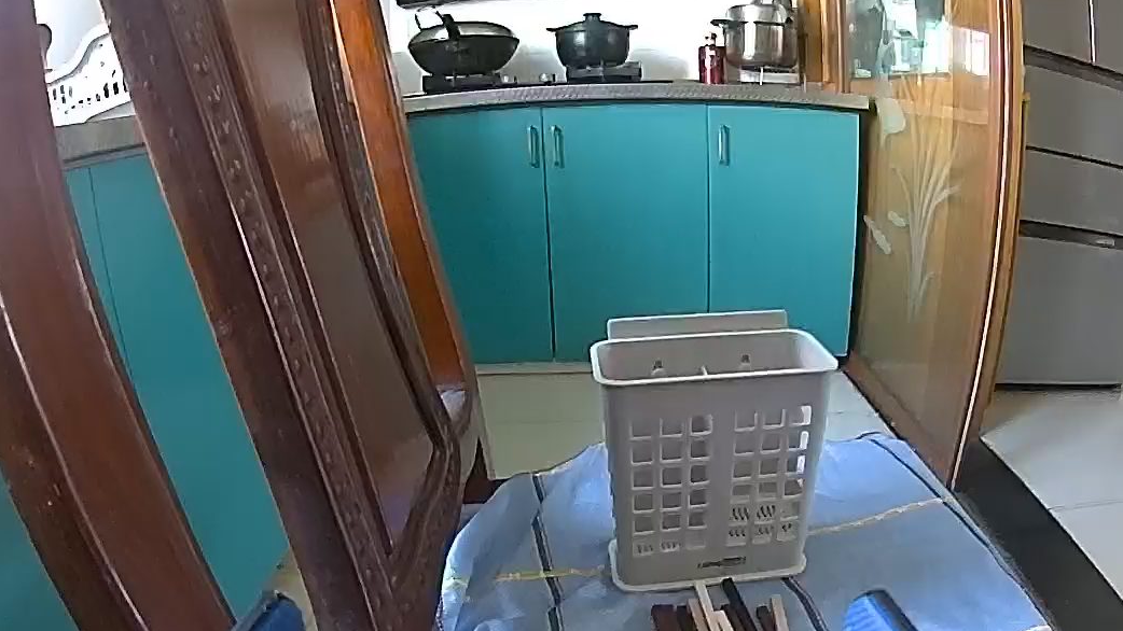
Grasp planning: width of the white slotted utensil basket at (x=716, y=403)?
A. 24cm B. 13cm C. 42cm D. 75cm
B. 13cm
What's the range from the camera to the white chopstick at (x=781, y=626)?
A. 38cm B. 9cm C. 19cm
A. 38cm
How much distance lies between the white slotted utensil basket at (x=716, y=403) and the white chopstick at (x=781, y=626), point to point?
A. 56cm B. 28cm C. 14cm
C. 14cm
